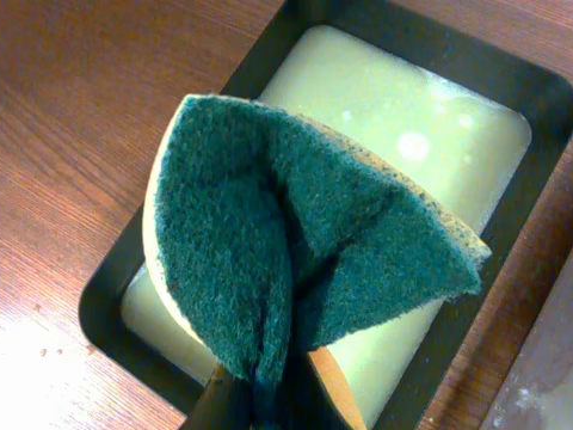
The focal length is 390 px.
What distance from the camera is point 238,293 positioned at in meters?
0.072

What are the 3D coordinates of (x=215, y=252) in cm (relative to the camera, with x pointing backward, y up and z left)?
(-7.2, -0.7, 1.3)

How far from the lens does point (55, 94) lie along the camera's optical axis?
29.4 cm

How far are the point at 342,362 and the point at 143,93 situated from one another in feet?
0.775

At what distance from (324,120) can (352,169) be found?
0.204m

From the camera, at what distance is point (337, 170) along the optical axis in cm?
7.6

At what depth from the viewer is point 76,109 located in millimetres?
290

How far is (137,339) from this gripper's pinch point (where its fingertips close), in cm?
17.4

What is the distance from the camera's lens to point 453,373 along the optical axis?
0.233m

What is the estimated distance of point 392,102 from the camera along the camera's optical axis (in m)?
0.272

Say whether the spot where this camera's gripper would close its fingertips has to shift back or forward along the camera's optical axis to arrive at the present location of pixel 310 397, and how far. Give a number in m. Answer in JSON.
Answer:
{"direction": "back", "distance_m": 0.031}

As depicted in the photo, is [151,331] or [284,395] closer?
[284,395]

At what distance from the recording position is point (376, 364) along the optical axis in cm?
23.2

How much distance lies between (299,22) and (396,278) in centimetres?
25.4

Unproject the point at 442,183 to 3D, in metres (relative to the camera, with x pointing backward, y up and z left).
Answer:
(-0.256, 0.021, -0.101)

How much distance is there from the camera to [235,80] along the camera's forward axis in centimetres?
24.5

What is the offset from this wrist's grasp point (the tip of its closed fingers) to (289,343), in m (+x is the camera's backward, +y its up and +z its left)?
(0.018, 0.008, -0.006)

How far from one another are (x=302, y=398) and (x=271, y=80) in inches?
9.93

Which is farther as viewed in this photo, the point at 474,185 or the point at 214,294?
the point at 474,185

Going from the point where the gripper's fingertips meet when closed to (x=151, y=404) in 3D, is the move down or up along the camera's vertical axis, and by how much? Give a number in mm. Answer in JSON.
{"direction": "down", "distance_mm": 84}

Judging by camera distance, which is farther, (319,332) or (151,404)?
(151,404)

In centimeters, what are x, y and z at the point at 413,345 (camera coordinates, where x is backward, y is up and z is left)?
(-23.4, -7.8, -7.6)

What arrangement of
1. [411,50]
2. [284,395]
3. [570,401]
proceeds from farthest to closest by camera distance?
[411,50] → [570,401] → [284,395]

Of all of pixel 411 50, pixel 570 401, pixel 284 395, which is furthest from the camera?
pixel 411 50

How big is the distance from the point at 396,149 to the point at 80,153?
0.227m

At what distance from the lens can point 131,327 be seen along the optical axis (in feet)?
0.792

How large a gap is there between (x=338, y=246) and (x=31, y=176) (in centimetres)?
28.5
